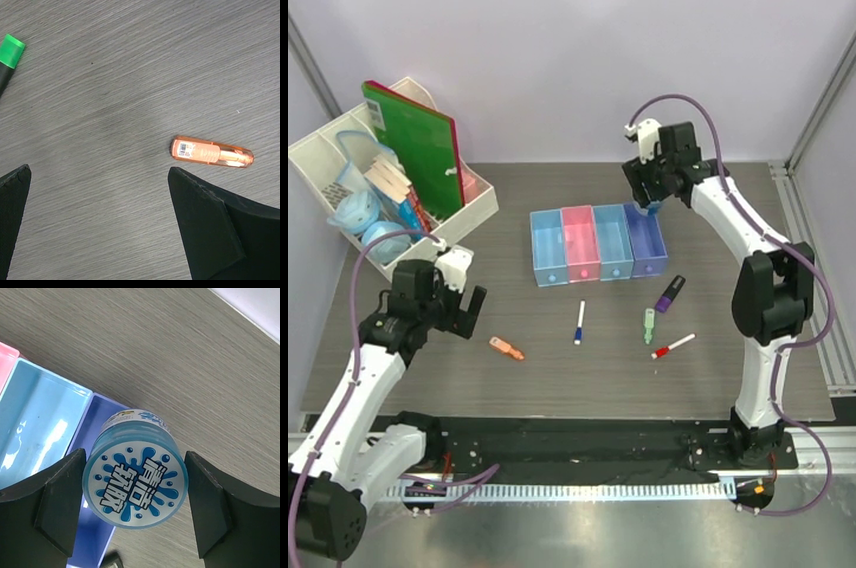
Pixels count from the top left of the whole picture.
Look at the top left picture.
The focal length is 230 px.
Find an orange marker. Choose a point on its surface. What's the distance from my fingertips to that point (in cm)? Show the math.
Where the fingertips would meet: pixel (101, 169), depth ≈ 14.9 cm
Orange marker: pixel (211, 153), depth ≈ 24.2 cm
Forward = object depth - fingertip depth = 24.2 - 14.9 = 9.3 cm
Right of the fingertips ≈ 11.5 cm
Down from the fingertips ≈ -0.6 cm
Straight-line distance = √(forward² + right² + down²) = √(9.3² + 11.5² + (-0.6)²) = 14.8 cm
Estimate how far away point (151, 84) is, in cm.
26.0
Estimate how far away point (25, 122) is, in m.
0.28
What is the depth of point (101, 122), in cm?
27.1
